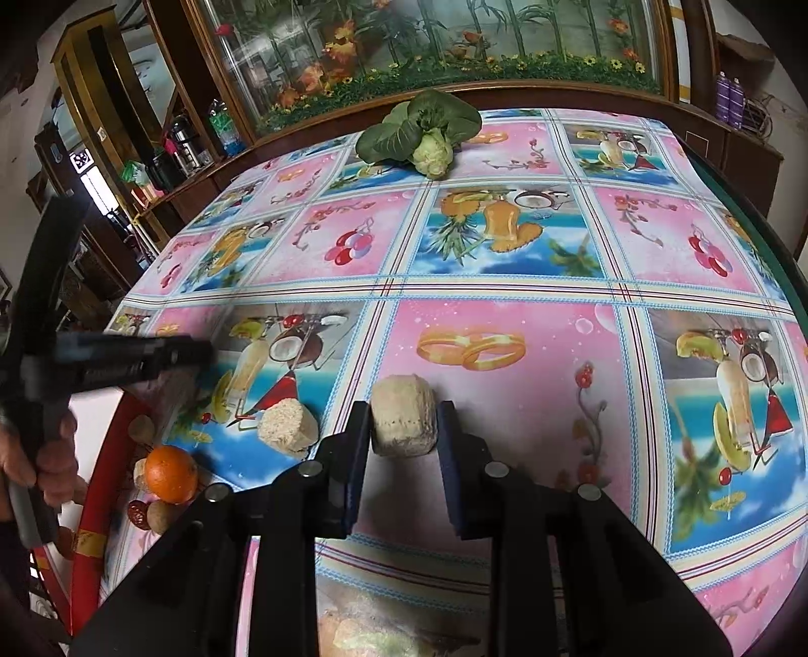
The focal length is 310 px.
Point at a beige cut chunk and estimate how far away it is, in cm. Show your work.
Pixel: (402, 400)
Edge pixels: (401, 375), (405, 456)
Span in pixels = sqrt((405 - 401)**2 + (456 - 375)**2) = 81 px
Real span ~ 3.2 cm
Depth = focal length * real span / span in pixels = 310 * 3.2 / 81 = 12.2 cm
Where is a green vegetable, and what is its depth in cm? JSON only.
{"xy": [422, 131], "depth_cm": 26.0}
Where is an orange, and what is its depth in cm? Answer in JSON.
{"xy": [172, 477], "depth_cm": 11.6}
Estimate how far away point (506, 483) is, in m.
0.071
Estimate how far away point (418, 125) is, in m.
0.259
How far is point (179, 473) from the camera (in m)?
0.120
